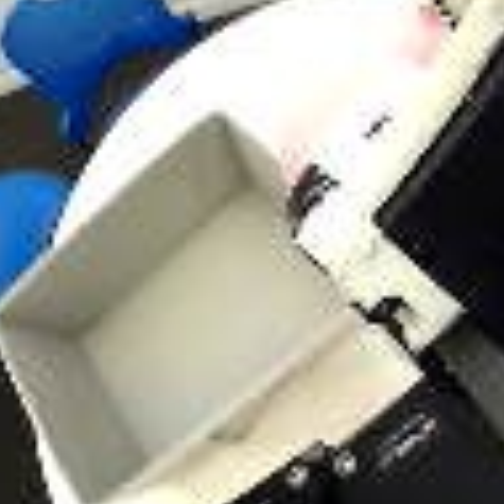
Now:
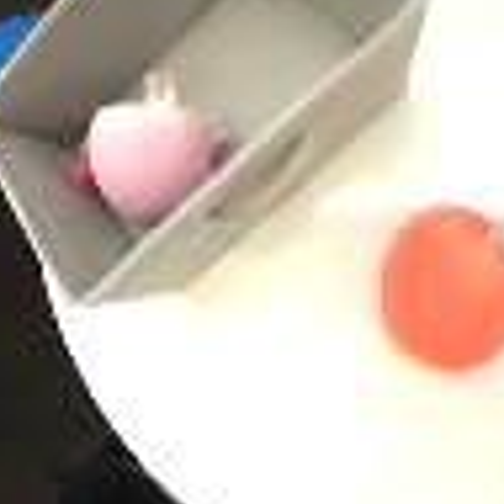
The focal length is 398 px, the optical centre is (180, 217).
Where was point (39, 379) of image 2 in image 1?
out of view
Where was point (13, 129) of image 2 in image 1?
[24, 325]
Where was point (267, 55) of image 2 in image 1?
[257, 272]
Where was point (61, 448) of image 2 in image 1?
out of view
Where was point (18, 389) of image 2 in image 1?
out of view
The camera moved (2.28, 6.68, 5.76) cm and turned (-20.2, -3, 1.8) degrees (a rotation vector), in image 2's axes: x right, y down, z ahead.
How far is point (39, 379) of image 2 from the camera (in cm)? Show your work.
Match in image 1: out of view, so can't triangulate
Depth by eye ≈ 152.7 cm
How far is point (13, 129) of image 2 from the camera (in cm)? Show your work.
Match in image 1: (24, 325)
Lens distortion: too large to triangulate
Depth by eye ≈ 40.0 cm
